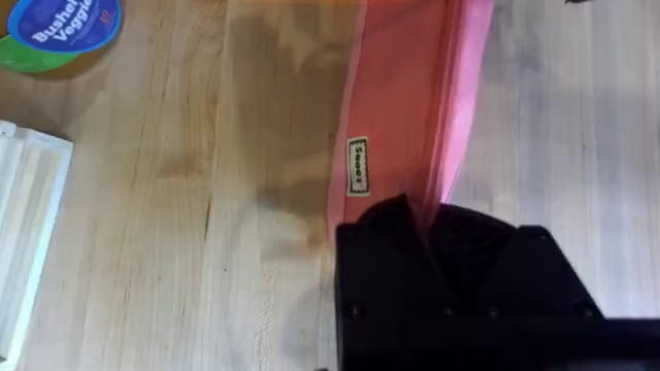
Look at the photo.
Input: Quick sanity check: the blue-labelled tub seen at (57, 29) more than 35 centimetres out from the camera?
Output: Nope.
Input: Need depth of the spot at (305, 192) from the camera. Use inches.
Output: Roughly 11.2 inches from the viewpoint.
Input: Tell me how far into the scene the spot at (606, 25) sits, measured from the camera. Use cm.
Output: 28.1 centimetres from the camera.
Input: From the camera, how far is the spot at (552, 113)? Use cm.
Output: Depth: 27.4 centimetres.
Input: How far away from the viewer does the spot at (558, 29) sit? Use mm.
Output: 284 millimetres, roughly.
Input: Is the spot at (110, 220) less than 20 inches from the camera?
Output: Yep.
